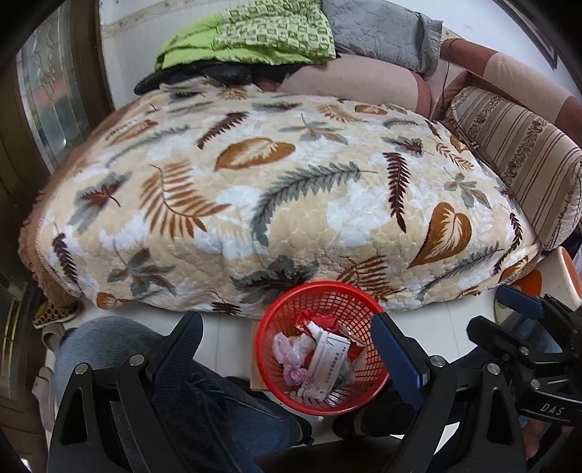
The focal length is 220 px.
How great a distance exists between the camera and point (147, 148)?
1.239 ft

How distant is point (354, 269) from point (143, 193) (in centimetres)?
36.5

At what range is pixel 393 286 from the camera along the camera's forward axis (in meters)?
0.393

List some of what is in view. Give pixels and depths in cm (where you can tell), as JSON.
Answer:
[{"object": "striped cushion", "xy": [517, 160]}, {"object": "leaf-patterned blanket", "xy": [273, 189], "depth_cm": 31.4}, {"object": "red mesh basket", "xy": [287, 302]}, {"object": "white printed carton", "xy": [327, 355], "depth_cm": 33.4}]

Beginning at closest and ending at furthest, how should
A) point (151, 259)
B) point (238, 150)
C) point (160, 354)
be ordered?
point (160, 354)
point (151, 259)
point (238, 150)

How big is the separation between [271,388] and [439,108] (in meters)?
1.216

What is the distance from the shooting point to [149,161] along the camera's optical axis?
346 millimetres

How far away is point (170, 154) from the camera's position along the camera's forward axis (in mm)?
357

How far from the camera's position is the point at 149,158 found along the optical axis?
35.1 cm

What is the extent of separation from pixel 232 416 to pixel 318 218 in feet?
0.866

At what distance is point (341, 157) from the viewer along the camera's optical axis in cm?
38.2

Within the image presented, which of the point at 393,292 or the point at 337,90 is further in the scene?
the point at 337,90

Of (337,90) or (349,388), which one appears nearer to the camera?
(349,388)

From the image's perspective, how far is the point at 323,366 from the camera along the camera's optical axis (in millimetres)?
330

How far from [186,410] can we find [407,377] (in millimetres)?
134

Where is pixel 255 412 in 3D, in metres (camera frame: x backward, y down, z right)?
(-0.215, 0.194, -0.039)

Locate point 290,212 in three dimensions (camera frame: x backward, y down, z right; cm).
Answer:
(-30.3, -5.2, 0.4)

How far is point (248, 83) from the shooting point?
66.6 centimetres
